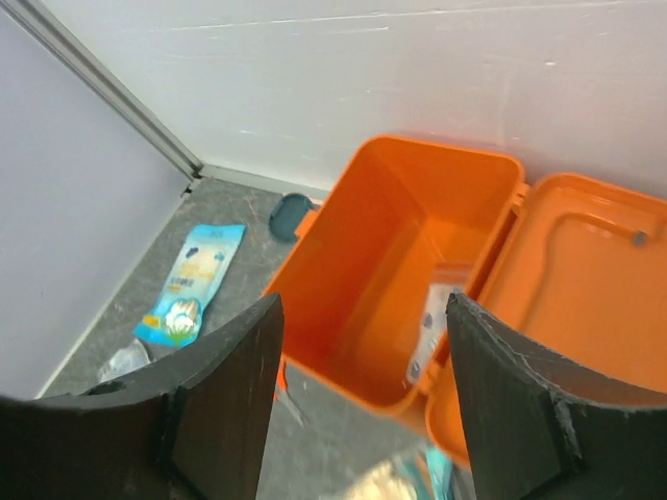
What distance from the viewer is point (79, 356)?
640mm

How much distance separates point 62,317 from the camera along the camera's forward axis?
0.704 metres

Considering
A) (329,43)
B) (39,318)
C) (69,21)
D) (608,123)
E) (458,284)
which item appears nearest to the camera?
(608,123)

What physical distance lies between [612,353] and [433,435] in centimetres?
13.1

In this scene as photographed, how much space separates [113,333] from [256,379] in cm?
59.8

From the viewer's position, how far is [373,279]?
0.476m

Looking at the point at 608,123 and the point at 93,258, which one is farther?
the point at 93,258

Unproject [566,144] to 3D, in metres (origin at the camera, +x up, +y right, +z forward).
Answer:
(0.079, 0.174, 0.323)

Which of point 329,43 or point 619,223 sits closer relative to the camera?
point 619,223

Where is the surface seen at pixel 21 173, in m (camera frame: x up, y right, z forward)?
(0.101, -0.408, 0.621)

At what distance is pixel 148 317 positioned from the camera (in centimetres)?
59.4

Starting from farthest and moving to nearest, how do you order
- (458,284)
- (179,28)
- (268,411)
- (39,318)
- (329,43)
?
1. (39,318)
2. (179,28)
3. (458,284)
4. (329,43)
5. (268,411)

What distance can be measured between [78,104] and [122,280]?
0.254 meters

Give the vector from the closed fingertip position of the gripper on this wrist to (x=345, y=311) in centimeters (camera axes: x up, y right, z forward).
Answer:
(-4.6, 0.3, 30.9)

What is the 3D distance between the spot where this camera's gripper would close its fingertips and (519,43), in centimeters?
22.0

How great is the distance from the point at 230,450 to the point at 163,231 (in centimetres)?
66.1

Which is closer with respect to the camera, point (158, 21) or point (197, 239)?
point (158, 21)

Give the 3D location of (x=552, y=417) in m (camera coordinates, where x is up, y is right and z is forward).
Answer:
(-0.024, 0.031, 0.062)

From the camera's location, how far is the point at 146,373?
0.283 feet

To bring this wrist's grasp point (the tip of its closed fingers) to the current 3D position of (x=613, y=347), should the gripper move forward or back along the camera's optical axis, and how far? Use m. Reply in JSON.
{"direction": "forward", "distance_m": 0.132}

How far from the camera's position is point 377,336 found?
0.448 meters

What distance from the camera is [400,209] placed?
1.549ft

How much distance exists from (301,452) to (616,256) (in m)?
0.319

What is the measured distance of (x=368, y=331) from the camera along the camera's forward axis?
1.495 feet

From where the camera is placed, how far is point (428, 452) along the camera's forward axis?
0.368 m

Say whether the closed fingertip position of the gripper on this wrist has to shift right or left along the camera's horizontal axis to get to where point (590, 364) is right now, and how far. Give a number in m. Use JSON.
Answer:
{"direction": "right", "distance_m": 0.158}

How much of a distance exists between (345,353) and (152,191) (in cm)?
48.4
